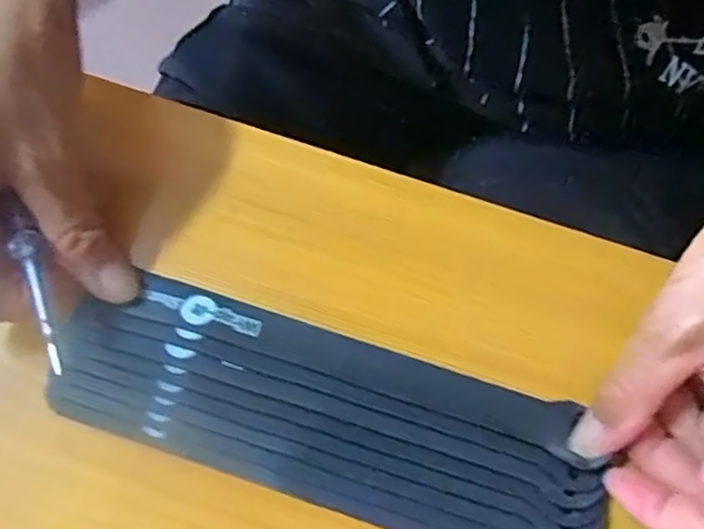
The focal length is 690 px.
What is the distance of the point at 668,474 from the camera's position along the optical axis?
0.238 meters

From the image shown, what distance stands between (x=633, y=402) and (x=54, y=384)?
20.1cm

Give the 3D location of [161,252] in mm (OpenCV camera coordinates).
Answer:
(-75, -5, 272)

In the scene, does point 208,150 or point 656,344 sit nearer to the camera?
point 656,344

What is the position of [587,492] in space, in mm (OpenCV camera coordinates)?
(83, 80, 243)

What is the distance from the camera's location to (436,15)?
0.322 metres

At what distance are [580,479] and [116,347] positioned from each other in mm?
174

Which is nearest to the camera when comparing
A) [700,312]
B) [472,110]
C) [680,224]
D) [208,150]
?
[700,312]

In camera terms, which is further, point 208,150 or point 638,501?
point 208,150

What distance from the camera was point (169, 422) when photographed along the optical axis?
24.8 cm

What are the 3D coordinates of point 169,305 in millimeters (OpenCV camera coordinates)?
(-69, 16, 261)

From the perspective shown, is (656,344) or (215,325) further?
(215,325)

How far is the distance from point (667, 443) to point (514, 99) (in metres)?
0.185

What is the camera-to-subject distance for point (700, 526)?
21.1 cm

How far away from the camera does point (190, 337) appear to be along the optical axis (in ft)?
0.839

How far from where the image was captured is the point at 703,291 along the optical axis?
0.211 metres

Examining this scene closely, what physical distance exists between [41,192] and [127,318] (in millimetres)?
55

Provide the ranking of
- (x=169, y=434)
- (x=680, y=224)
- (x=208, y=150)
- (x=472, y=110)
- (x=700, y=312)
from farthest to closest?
1. (x=472, y=110)
2. (x=680, y=224)
3. (x=208, y=150)
4. (x=169, y=434)
5. (x=700, y=312)

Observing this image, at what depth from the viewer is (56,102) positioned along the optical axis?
22.9 centimetres

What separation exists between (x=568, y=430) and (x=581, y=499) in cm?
2.4

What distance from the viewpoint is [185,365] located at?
25.2cm

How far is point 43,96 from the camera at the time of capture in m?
0.223
